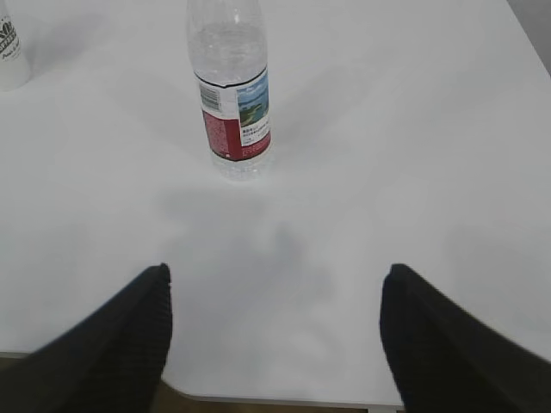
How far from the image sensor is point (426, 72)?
0.525 m

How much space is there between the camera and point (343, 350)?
0.328m

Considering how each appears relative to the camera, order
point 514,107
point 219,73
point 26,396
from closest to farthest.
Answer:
point 26,396 → point 219,73 → point 514,107

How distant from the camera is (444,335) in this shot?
0.265ft

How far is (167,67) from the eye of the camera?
0.533 metres

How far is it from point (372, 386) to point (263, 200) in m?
0.187

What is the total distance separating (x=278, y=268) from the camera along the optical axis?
14.51 inches

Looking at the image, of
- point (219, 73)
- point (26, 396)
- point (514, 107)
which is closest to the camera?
point (26, 396)

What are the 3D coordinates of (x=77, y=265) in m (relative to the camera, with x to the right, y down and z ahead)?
(-0.175, 0.066, 0.372)

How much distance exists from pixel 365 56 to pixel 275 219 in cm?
27.4

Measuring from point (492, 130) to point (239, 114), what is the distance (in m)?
0.288

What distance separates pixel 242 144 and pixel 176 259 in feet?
0.388

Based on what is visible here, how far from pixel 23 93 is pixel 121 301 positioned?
512 mm

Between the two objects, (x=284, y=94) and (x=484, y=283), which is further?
(x=284, y=94)

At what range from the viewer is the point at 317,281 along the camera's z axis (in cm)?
36.1

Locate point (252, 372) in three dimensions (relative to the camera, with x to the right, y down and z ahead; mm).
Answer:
(-19, 137, 319)

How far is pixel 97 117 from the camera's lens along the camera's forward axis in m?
0.482

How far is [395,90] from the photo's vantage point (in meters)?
0.506

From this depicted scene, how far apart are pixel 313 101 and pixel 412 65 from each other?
0.464 feet

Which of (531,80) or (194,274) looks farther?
(531,80)

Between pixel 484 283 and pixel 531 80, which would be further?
pixel 531 80

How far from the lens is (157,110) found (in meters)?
0.488

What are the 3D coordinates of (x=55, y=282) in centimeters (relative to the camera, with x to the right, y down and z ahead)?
(-18.9, 7.9, 36.3)
